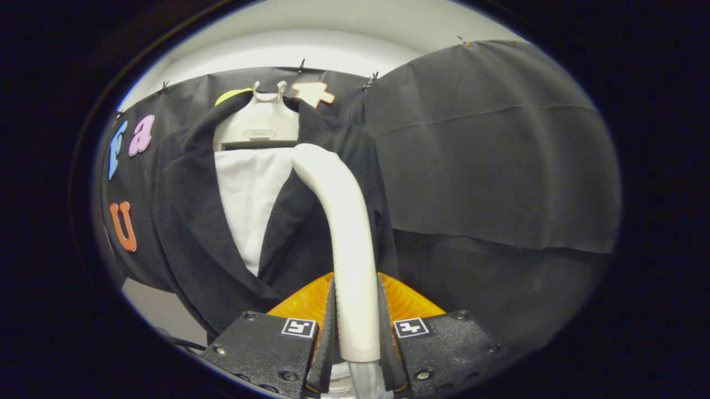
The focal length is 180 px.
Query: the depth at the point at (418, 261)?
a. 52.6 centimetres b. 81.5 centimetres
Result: a.
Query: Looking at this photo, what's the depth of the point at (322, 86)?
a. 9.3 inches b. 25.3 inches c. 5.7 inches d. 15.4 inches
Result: b.
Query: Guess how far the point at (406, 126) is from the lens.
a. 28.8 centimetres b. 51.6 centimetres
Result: b.
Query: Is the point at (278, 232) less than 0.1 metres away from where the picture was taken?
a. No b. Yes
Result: a.
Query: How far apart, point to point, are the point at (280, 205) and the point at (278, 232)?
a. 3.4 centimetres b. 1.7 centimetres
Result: a.
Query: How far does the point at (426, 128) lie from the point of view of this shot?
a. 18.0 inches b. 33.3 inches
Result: a.
